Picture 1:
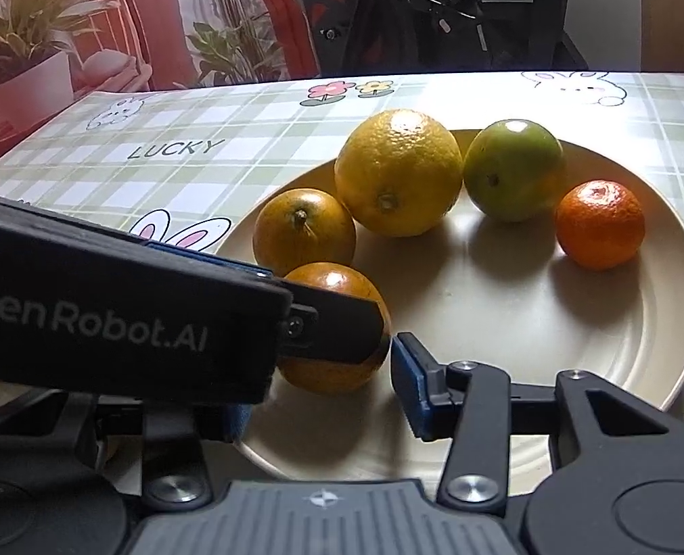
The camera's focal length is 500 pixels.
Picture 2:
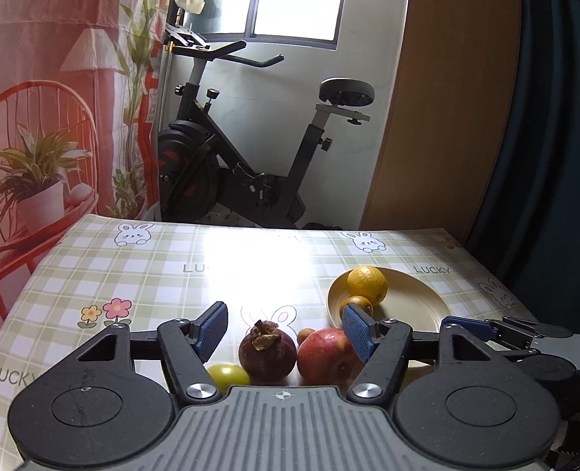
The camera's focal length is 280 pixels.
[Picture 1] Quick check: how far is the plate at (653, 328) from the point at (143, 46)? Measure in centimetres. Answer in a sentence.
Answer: The direct distance between the plate at (653, 328) and the point at (143, 46) works out to 84.8 centimeters.
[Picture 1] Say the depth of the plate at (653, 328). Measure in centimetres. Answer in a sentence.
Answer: The z-distance from the camera to the plate at (653, 328) is 15.1 centimeters.
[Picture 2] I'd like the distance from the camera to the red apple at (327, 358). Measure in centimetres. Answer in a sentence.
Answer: The red apple at (327, 358) appears at a camera distance of 25.0 centimeters.
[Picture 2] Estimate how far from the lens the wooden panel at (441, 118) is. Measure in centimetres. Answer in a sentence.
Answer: The distance from the camera to the wooden panel at (441, 118) comes out to 57.7 centimeters.
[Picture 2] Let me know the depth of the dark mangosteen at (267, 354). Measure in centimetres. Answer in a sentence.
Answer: In camera coordinates, the dark mangosteen at (267, 354) has a depth of 24.9 centimeters.
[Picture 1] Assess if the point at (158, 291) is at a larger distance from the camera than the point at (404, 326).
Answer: no
